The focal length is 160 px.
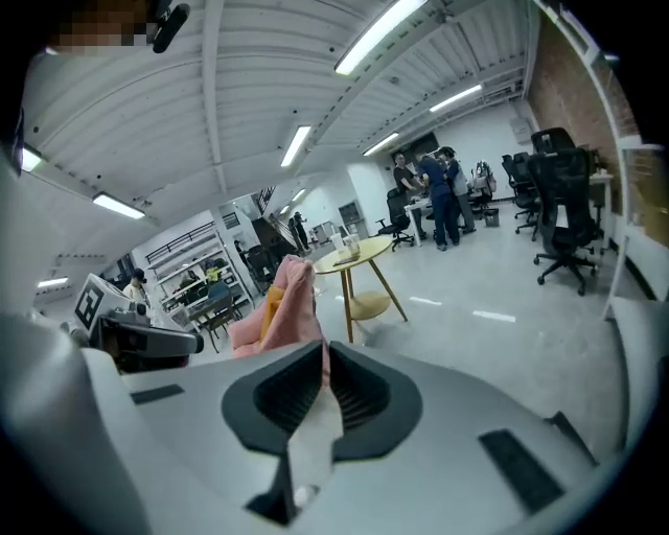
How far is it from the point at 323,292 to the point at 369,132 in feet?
13.313

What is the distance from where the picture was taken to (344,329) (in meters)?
1.423

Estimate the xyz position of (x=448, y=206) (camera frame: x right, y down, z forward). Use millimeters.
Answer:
(1750, -885, 1893)

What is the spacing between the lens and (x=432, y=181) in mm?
1787

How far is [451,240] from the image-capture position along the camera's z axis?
222.8 cm

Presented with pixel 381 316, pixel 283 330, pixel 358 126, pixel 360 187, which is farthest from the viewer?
pixel 360 187

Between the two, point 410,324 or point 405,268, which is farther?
point 405,268

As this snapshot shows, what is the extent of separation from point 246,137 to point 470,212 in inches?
153.12

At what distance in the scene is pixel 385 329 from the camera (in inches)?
47.78

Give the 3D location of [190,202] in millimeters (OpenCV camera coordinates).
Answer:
(-3195, -1506, 2815)

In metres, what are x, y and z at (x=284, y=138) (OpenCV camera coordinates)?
(-0.816, -2.399, 2.409)

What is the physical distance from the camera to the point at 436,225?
200.4cm

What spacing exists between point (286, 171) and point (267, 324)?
417.8cm

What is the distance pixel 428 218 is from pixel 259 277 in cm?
355.2

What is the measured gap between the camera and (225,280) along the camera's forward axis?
3.164 m

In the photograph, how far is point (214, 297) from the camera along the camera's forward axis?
2.438 metres

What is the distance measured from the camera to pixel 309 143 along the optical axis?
2.824 meters

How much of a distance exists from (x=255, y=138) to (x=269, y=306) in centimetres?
281.5

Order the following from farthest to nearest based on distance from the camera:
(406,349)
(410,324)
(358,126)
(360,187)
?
(360,187) > (358,126) > (410,324) > (406,349)

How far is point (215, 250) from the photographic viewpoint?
311.0cm

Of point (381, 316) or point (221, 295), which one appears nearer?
point (381, 316)

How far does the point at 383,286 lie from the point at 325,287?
3.247ft
